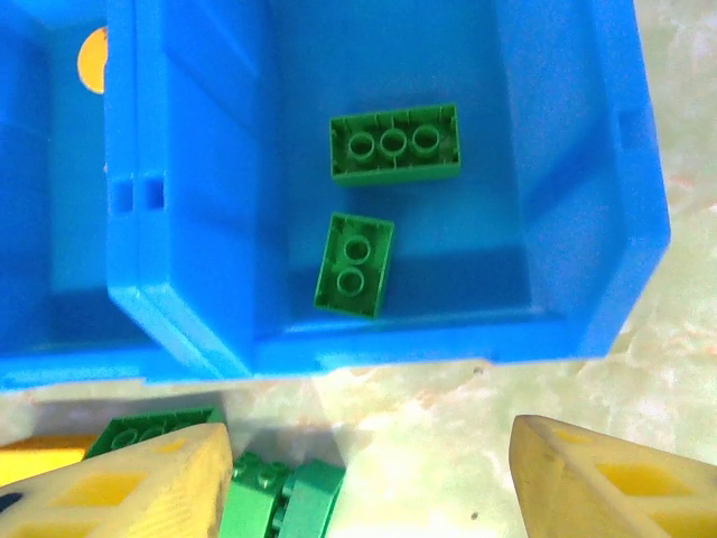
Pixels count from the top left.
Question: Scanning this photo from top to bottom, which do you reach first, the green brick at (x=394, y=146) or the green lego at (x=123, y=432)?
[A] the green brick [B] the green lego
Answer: A

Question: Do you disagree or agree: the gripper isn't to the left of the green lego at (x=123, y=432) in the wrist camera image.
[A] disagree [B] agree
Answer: B

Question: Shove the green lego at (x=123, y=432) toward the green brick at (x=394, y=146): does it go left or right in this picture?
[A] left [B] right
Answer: B

